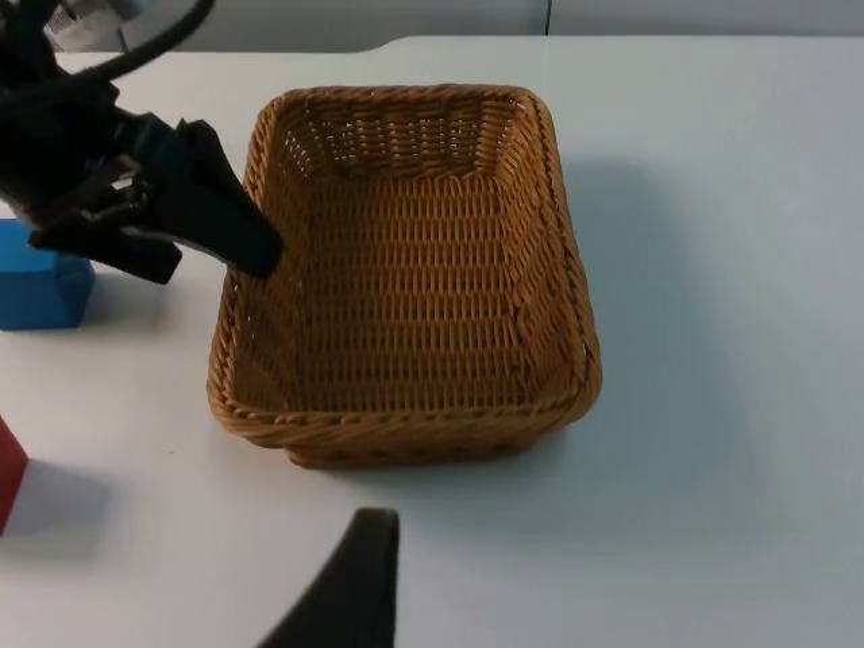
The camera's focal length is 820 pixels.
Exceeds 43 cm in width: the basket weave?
No
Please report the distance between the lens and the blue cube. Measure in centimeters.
Around 49.3 cm
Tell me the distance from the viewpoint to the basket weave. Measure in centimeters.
Around 51.2 cm
